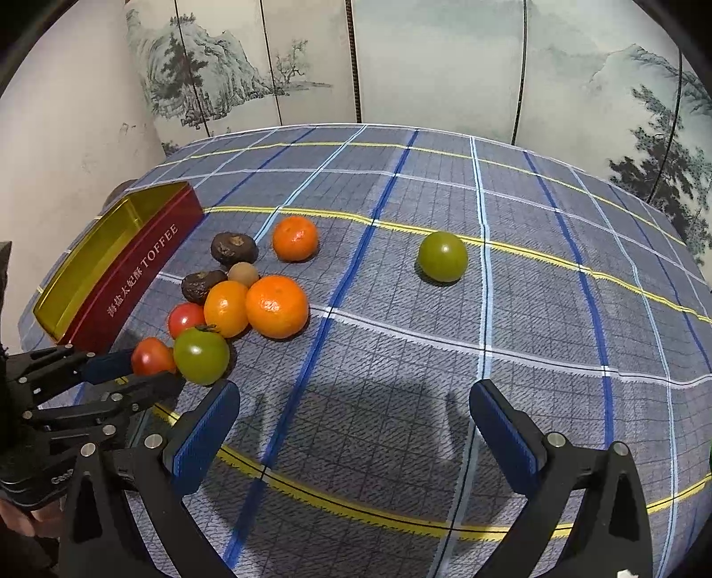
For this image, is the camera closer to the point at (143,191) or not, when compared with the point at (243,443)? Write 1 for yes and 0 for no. 0
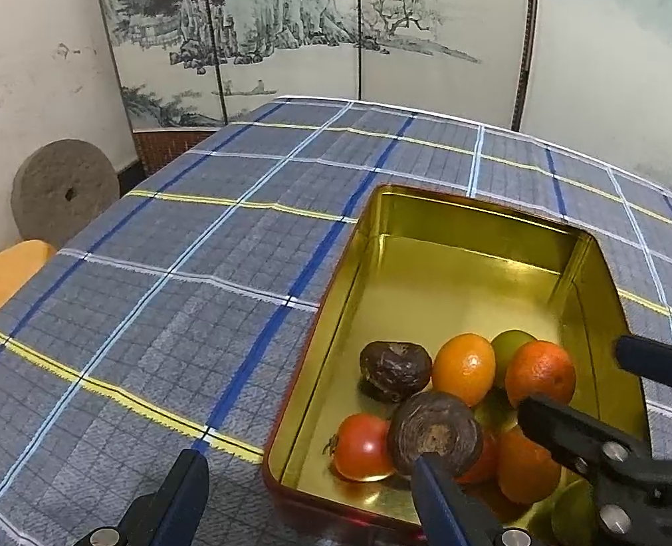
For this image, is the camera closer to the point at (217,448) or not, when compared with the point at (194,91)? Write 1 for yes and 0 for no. 1
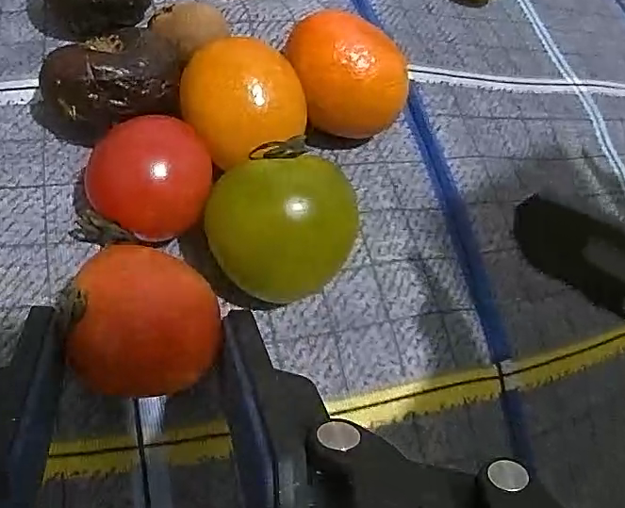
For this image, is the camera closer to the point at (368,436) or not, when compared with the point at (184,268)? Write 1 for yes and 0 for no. 1
